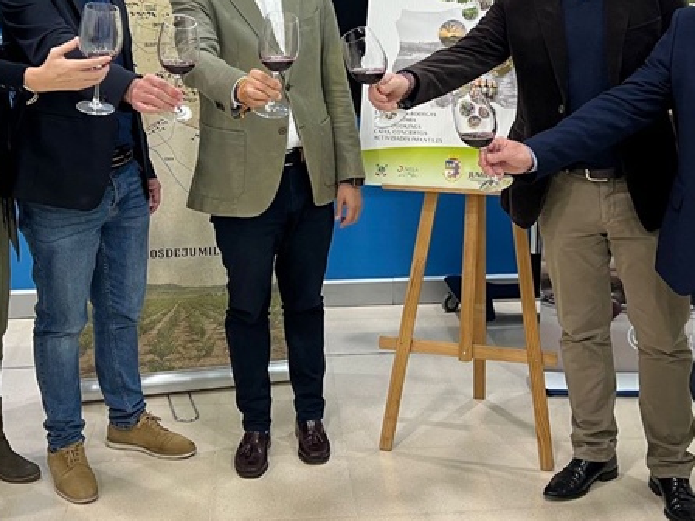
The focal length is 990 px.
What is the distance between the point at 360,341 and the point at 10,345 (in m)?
1.60

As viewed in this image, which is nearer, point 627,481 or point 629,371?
point 627,481

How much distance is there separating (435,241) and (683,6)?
2.39 m

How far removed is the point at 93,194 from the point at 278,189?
1.82ft

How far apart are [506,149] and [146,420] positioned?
1682 mm

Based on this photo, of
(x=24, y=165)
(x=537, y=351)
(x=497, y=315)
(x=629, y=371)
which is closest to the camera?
(x=24, y=165)

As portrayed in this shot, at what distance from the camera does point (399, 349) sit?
137 inches

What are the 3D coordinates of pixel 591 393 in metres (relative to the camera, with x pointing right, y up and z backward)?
(0.75, -0.41, -3.08)

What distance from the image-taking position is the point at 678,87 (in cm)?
250

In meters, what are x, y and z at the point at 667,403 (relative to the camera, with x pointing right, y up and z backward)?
(0.94, -0.42, -2.92)

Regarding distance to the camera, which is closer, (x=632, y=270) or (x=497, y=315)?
(x=632, y=270)

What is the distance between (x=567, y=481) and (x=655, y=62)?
1.31 meters

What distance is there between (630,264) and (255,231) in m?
1.13

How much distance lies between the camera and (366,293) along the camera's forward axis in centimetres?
502

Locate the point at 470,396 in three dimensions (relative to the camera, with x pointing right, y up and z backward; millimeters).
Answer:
(482, -528, -3905)

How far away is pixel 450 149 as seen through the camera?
3446 mm

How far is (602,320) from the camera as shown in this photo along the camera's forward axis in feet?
9.93

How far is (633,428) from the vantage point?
3.57 m

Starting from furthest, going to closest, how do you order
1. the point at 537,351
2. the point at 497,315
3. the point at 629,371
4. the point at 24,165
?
the point at 497,315 → the point at 629,371 → the point at 537,351 → the point at 24,165

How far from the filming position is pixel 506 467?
3.32 m

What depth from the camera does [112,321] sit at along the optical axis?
332 centimetres

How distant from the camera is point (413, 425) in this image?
3.66m

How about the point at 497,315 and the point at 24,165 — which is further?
the point at 497,315
